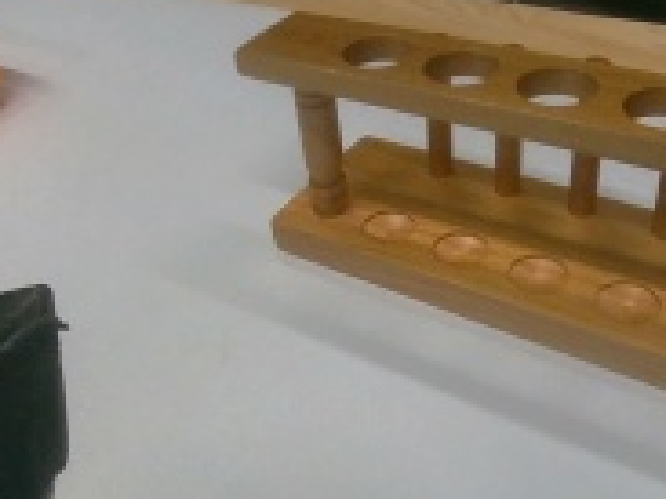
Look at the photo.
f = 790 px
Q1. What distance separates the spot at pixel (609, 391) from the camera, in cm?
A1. 24 cm

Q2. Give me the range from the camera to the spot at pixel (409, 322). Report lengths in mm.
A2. 274 mm

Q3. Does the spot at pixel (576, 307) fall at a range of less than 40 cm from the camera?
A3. yes

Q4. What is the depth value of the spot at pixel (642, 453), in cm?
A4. 22 cm

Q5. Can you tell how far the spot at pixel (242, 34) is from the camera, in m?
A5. 0.48 m

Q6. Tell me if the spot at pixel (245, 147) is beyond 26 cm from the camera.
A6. yes

